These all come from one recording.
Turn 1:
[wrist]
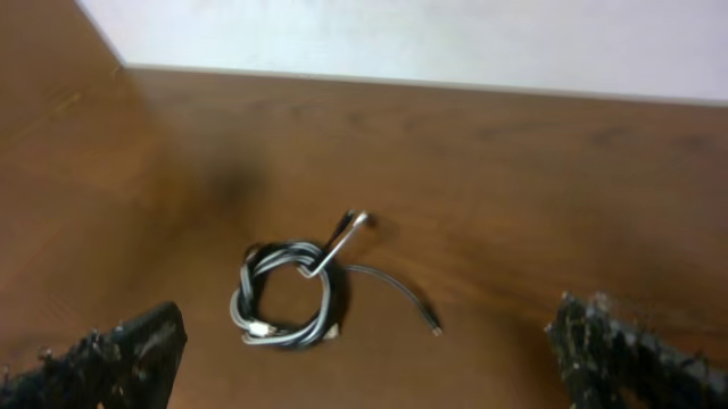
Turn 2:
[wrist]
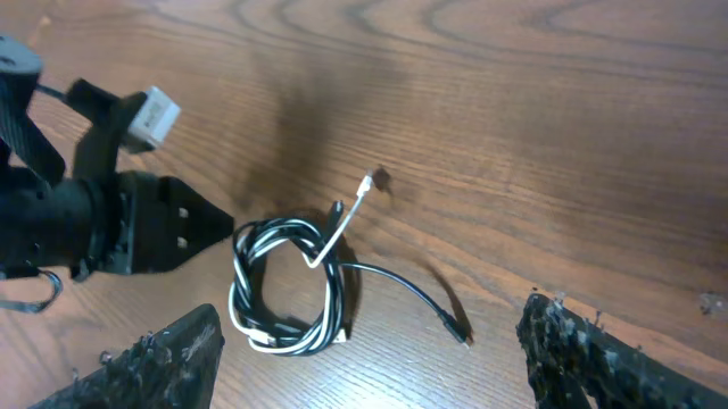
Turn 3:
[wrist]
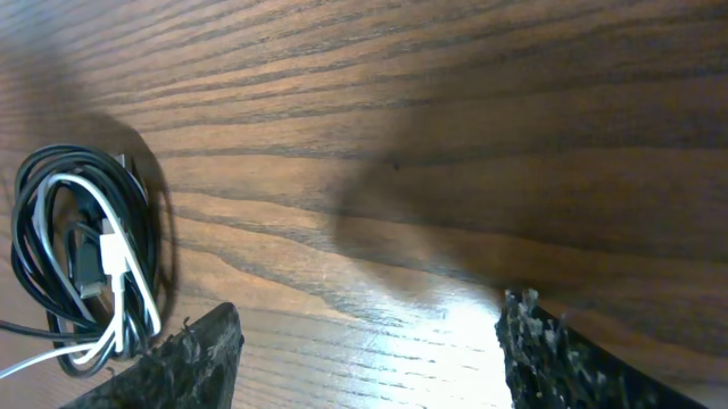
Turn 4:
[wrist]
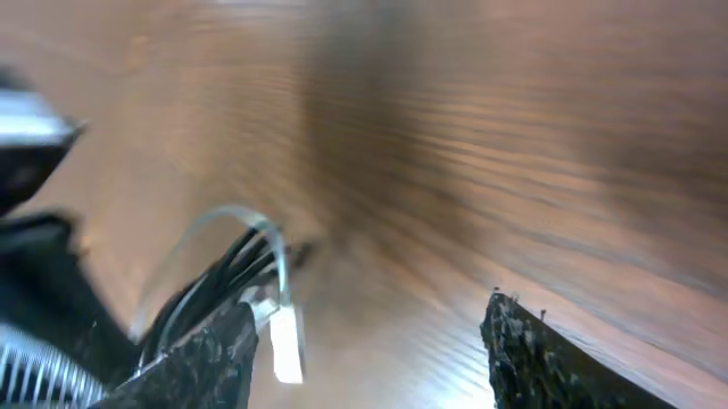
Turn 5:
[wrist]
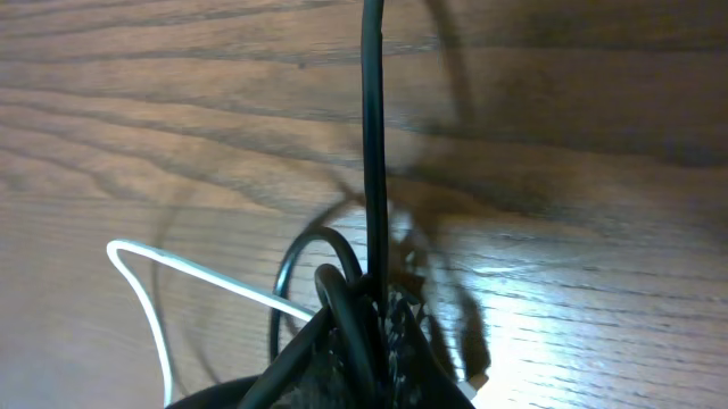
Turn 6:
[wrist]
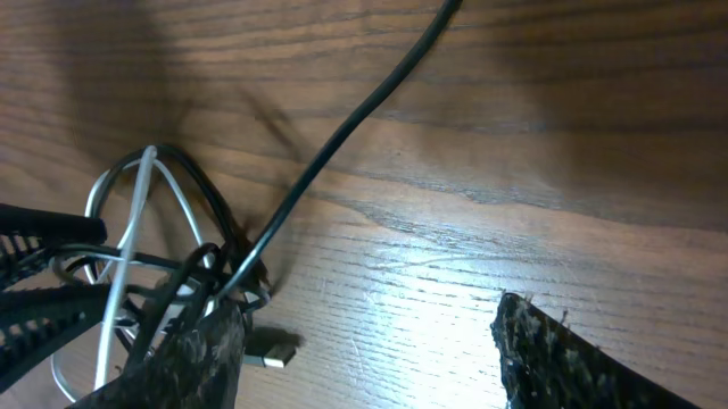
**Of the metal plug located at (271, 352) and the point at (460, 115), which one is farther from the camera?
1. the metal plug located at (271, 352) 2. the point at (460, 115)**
1. the metal plug located at (271, 352)

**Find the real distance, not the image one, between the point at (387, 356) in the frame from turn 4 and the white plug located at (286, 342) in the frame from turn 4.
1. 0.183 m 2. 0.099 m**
2. 0.099 m

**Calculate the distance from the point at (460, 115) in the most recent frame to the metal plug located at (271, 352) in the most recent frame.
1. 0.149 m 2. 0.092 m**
1. 0.149 m

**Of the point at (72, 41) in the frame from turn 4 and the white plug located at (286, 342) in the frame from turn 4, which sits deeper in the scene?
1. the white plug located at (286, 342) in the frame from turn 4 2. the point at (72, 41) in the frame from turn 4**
2. the point at (72, 41) in the frame from turn 4

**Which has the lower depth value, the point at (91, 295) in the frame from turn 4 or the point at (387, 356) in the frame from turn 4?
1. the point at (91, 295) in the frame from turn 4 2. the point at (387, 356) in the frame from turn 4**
1. the point at (91, 295) in the frame from turn 4

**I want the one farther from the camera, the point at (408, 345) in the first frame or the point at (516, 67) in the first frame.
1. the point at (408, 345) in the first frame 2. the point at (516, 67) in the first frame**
2. the point at (516, 67) in the first frame

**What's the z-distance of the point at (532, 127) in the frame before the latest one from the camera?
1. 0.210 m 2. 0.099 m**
2. 0.099 m

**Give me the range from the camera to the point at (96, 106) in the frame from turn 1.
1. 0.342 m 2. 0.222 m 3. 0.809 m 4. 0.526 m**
3. 0.809 m

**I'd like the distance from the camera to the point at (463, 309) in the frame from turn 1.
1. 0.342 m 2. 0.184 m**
1. 0.342 m

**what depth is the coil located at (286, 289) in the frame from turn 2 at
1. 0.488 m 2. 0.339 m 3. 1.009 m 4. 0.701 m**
2. 0.339 m

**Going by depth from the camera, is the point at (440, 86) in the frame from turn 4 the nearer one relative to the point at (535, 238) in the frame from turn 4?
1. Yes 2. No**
2. No

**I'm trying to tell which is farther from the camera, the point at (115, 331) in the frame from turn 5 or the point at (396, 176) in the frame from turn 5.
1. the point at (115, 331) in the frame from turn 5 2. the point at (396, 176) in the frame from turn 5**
1. the point at (115, 331) in the frame from turn 5

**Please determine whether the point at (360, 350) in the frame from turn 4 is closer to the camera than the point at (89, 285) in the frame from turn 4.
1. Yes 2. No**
2. No

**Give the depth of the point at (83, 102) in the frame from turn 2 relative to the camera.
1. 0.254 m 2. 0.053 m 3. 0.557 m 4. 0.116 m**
1. 0.254 m

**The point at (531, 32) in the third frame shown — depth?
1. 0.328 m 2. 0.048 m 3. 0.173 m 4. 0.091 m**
4. 0.091 m

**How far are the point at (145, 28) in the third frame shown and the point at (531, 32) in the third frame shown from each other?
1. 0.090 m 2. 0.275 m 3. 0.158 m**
3. 0.158 m

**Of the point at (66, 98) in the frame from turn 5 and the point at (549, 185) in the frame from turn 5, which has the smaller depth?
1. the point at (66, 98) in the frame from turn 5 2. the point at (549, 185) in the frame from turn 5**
2. the point at (549, 185) in the frame from turn 5

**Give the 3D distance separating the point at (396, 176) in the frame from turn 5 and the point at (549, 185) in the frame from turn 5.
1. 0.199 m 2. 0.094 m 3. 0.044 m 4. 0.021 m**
3. 0.044 m

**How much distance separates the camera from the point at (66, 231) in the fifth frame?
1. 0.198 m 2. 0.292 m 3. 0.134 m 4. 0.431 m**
1. 0.198 m

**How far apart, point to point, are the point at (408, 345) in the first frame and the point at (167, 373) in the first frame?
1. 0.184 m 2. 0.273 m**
2. 0.273 m

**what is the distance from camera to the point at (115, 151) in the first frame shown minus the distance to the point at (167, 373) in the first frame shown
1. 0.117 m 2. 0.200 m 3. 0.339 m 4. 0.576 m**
4. 0.576 m

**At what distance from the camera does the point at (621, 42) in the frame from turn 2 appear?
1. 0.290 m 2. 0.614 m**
1. 0.290 m

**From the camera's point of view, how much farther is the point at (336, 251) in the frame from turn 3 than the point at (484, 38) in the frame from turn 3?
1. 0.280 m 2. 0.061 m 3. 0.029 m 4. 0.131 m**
3. 0.029 m

